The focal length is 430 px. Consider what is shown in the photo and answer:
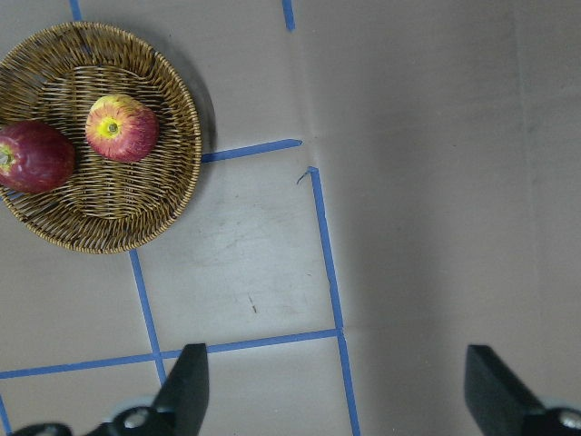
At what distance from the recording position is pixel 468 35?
0.455 metres

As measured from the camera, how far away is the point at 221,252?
518mm

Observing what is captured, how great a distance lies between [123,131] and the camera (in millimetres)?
430

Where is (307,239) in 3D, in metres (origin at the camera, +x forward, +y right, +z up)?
(0.508, 0.011, -0.026)

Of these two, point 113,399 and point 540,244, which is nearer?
point 540,244

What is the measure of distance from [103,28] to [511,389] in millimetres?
486

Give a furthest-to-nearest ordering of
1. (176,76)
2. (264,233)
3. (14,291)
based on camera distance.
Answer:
(14,291) → (264,233) → (176,76)

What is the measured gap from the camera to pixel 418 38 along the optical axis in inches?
18.07

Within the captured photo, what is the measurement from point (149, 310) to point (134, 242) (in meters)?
0.106

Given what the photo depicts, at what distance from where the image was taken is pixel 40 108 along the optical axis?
0.495 metres

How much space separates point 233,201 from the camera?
506 millimetres

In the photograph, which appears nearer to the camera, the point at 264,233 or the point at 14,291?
the point at 264,233

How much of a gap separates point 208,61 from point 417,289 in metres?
0.360

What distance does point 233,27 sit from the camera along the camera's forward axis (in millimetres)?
469

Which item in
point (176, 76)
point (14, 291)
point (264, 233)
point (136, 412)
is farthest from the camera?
point (14, 291)

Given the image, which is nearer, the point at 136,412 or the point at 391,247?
the point at 136,412

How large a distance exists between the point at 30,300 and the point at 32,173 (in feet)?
0.645

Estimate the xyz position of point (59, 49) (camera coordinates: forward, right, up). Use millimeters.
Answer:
(468, -265, 186)

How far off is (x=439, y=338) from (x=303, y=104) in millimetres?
326

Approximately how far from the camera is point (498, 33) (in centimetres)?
45.3

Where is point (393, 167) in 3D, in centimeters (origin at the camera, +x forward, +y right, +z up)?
(48.6, 10.9, 5.7)

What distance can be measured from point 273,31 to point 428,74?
6.94 inches

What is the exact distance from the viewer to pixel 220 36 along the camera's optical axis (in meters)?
0.472
